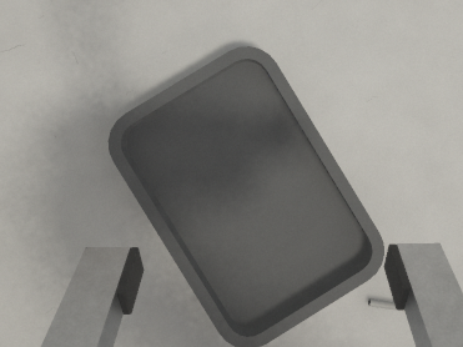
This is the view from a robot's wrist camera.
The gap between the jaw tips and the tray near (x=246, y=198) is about 10 cm.
